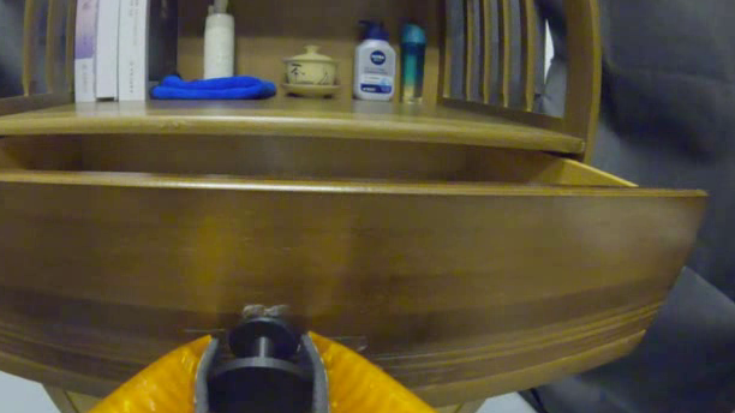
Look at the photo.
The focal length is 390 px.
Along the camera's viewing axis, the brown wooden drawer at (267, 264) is 14.1 cm out.
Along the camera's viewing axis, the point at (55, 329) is 13.1 cm out.
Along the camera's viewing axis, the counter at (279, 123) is 24.8 cm out.
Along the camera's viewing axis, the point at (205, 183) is 12.5 cm out.
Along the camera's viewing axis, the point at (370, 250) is 14.8 cm out.
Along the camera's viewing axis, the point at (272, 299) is 14.7 cm out.
